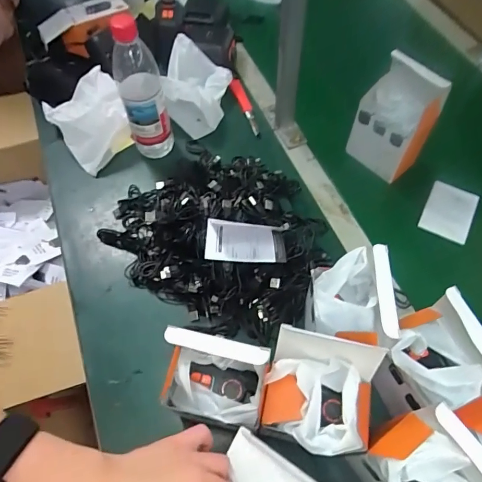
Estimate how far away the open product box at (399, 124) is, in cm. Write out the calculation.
Edge pixels: (426, 67), (365, 167)
Physical span ≈ 17.7 cm
Span in the image = √((426 − 365)² + (167 − 67)²) = 117 px
Focal length ≈ 400 px
Depth = focal length × physical span ÷ span in the image = 400 × 17.7 ÷ 117 = 60.5 cm
